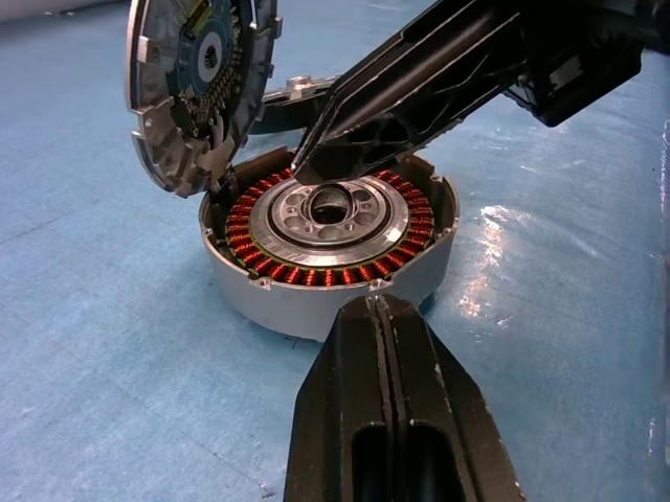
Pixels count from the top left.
For this image, determine the depth of the point at (x=66, y=240). [inches]
=> Roughly 7.6 in
How far do you reckon the motor housing at (x=314, y=298) is from the point at (x=297, y=178), in inches?
=> Roughly 1.5 in
Depth estimate for the motor housing at (x=314, y=298), please. [inches]
=> Roughly 4.9 in
Depth of the point at (x=130, y=478) from the viewer, in inches?
=> Roughly 4.7 in
Any idea how far the point at (x=254, y=162) is from the point at (x=302, y=312), in inches?
=> Roughly 3.1 in
Tell me if the point at (x=254, y=162) is beyond 3 in from the camera. Write 1 for yes and 0 for no.
=> 1
How far away does the point at (x=74, y=430) sit from the point where this was shot, in inches?
=> Roughly 5.0 in
